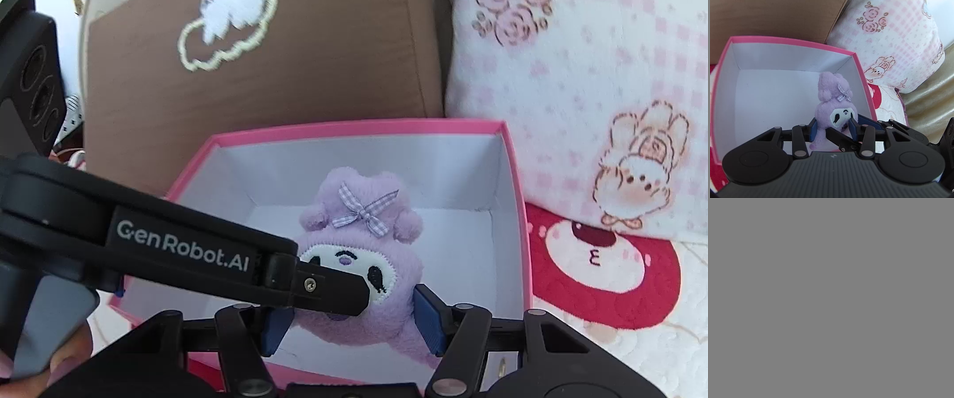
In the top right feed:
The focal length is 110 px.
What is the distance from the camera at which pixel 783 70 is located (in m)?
0.27

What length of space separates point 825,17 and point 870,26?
0.12m

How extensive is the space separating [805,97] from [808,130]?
0.18 meters

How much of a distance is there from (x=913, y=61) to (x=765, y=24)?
19.75 inches

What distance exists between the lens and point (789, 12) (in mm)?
154

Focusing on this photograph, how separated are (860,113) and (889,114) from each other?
24.5cm

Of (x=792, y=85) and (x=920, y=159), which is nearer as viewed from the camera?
(x=920, y=159)

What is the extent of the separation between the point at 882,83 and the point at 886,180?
0.47m

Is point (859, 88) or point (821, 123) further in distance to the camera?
point (859, 88)

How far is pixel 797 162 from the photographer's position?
5.1 centimetres

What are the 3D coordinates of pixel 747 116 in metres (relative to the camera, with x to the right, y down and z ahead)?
(-0.183, 0.048, 0.190)

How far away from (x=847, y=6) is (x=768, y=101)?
30.5 cm

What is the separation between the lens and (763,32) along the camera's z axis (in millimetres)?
162

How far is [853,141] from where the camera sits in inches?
4.27

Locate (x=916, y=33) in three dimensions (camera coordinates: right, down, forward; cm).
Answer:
(26.8, -19.3, 25.4)

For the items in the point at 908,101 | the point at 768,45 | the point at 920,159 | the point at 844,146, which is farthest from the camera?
the point at 908,101

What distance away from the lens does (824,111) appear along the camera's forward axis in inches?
5.57

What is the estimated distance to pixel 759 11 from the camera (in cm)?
12.6

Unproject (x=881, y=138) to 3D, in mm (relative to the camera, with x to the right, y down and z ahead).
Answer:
(45, 41, 93)

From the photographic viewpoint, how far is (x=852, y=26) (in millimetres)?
244

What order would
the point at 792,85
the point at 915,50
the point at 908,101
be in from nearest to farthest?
the point at 792,85 < the point at 915,50 < the point at 908,101

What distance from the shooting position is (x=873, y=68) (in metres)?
0.36

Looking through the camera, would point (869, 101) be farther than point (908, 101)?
No
